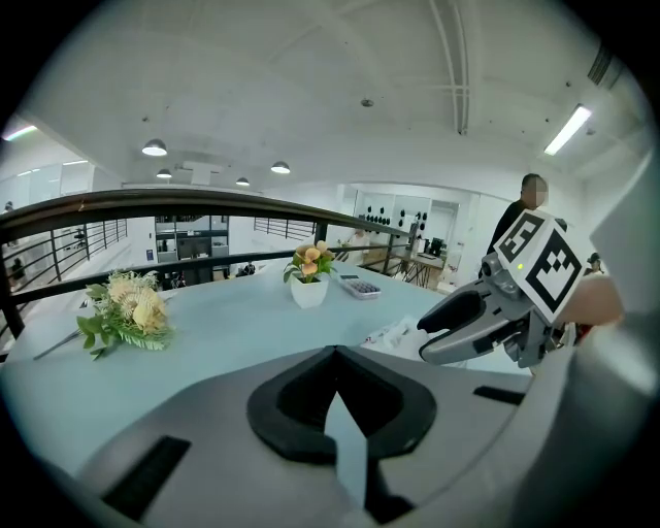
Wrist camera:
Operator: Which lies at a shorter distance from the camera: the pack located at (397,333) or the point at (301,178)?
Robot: pack located at (397,333)
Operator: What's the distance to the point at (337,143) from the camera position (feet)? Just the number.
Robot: 11.3
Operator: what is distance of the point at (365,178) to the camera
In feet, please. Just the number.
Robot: 11.1
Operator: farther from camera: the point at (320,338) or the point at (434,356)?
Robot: point at (320,338)
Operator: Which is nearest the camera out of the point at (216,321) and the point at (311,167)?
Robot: point at (216,321)
